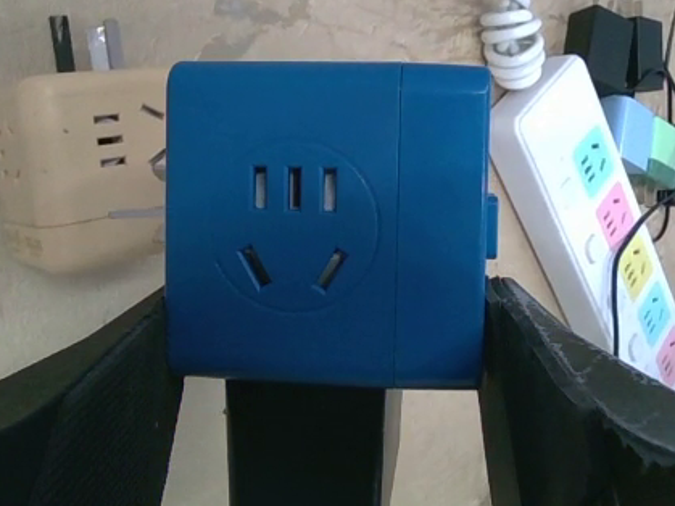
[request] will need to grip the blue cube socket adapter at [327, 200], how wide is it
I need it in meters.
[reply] I'd estimate 0.058 meters.
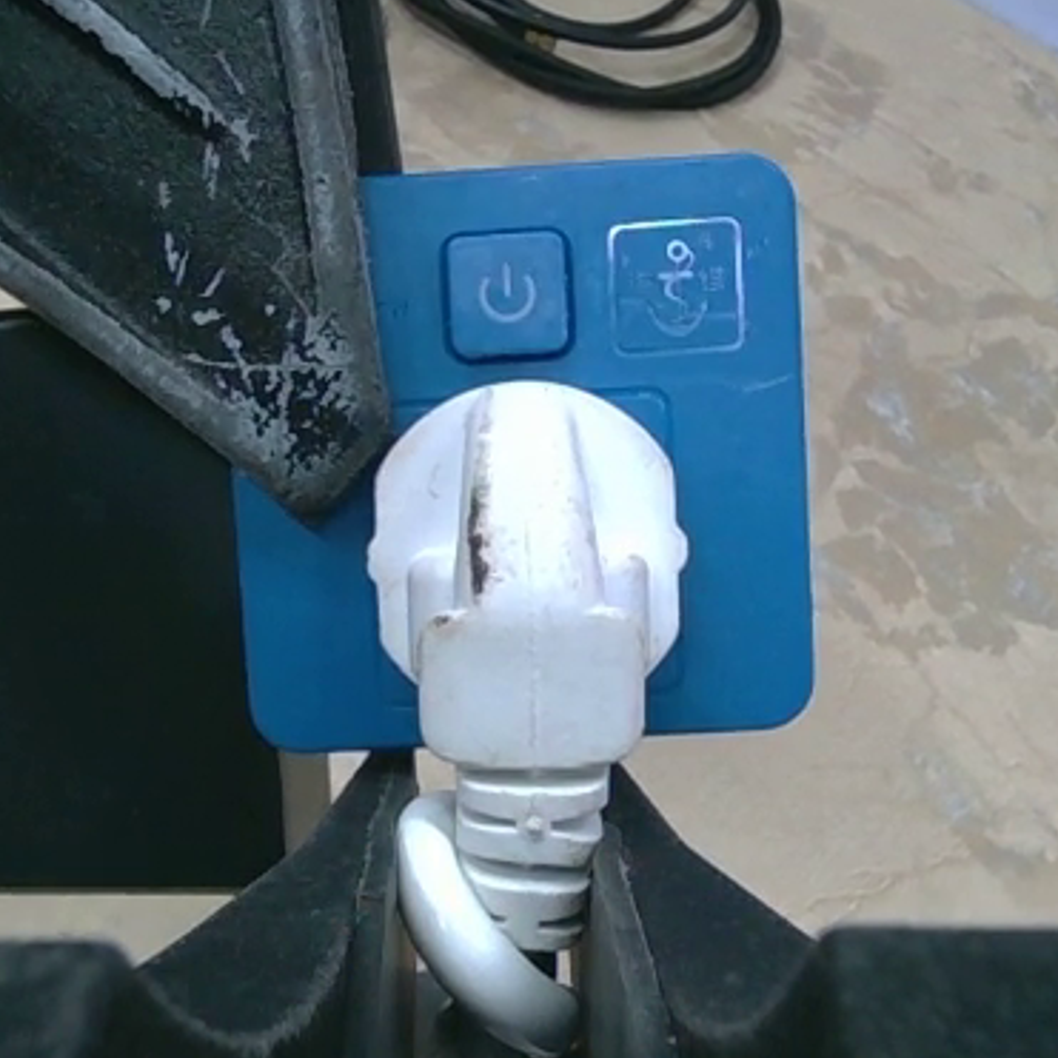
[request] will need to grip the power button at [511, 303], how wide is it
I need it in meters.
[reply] I'd estimate 0.012 meters.
